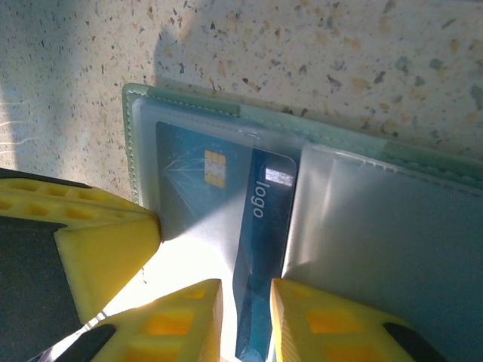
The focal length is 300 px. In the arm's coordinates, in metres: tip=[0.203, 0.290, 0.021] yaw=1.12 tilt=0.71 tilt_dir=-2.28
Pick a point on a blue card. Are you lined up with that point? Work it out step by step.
Blue card: pixel (269, 218)
Where the gripper would land if lowered straight down: (256, 286)
Error right in the image: about 0.005 m
Error up in the image: about 0.026 m
Image right, in the arm's axes = (cos(yaw), sin(yaw)) = (cos(1.12), sin(1.12)) = (0.436, 0.900)
Image up, in the arm's axes = (-sin(yaw), cos(yaw)) = (-0.900, 0.436)
Move = error right * image right + error up * image up = 0.005 * (0.436, 0.900) + 0.026 * (-0.900, 0.436) = (-0.021, 0.016) m
New position = tip + move = (0.203, 0.290) + (-0.021, 0.016) = (0.182, 0.306) m
Distance to move = sqrt((-0.021)^2 + 0.016^2) = 0.026 m
Lined up (within 0.02 m)? 0.026 >= 0.02, so no
